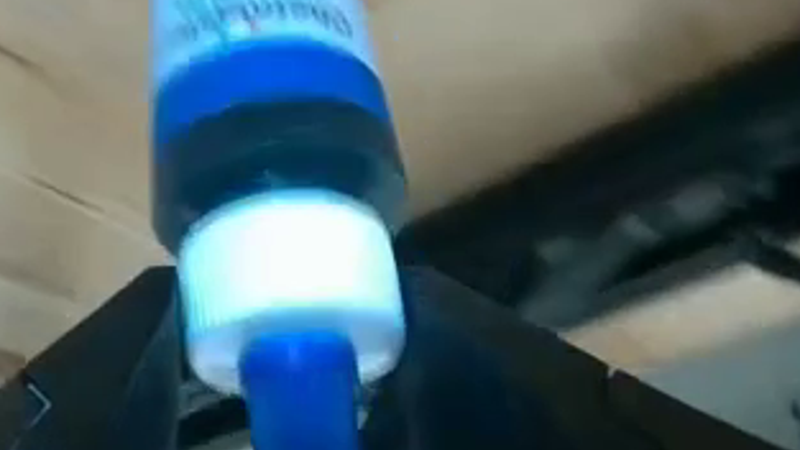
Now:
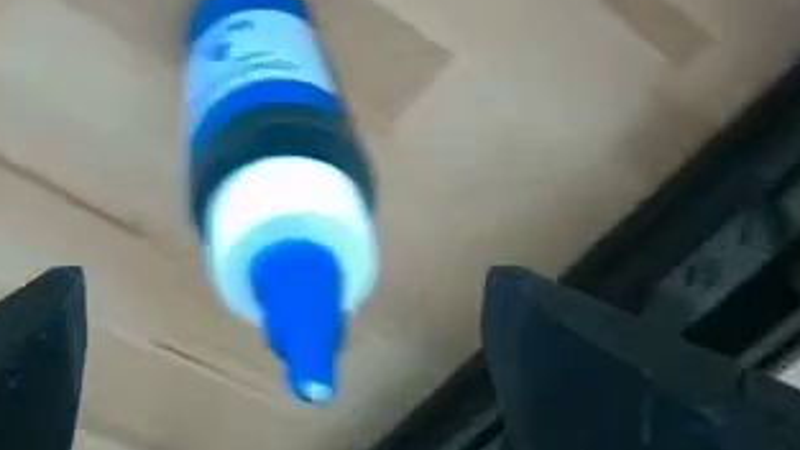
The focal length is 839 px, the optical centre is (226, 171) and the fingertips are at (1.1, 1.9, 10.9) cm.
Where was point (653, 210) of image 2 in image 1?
[624, 140]
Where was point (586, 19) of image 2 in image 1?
out of view
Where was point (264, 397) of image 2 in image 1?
[130, 232]
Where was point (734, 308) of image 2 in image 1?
[669, 250]
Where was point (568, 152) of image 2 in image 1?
[567, 58]
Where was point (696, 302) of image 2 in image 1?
[641, 239]
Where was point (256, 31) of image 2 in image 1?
out of view
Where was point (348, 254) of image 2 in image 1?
[369, 351]
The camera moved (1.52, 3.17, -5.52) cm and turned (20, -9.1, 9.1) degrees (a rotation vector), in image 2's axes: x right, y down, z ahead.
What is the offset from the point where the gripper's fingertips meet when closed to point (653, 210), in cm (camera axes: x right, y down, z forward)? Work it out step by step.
Same point in image 1: (624, 140)
Lens distortion: small
With the camera's turn undone = (624, 140) rotated by (-20, 9.1, -9.1) degrees = (836, 368)
Disparity in x = 836 - 653 = 183 px
Pixels from centre = 836 - 226 = 610 px
Depth = (focal length * move right - pixels from centre * move ahead) / disparity = (839 * 1.52 - 610 * (-5.52)) / 183 = (1275.28 - (-3367.2)) / 183 = 4642.48 / 183 = 25.4 cm
Right of the camera = (x - centre x) * depth / focal length = (653 - 226) * 25.4 / 839 = 12.9 cm
Down from the camera = (y - centre y) * depth / focal length = (210 - 171) * 25.4 / 839 = 1.2 cm
Offset = (right, down, depth) - fingertips = (12.9, 1.2, 25.4) - (1.1, 1.9, 10.9) = (11.8, -0.7, 14.5) cm
Between the fingers? no
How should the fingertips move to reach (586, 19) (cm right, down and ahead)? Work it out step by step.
Same point in image 1: out of view, so can't triangulate
Estimated depth ≈ 22.4 cm
Right of the camera = (x - centre x) * depth / focal length = (586 - 226) * 22.4 / 839 = 9.6 cm
Down from the camera = (y - centre y) * depth / focal length = (19 - 171) * 22.4 / 839 = -4.1 cm
Offset = (right, down, depth) - fingertips = (9.6, -4.1, 22.4) - (1.1, 1.9, 10.9) = (8.5, -6.0, 11.5) cm
Between the fingers? no
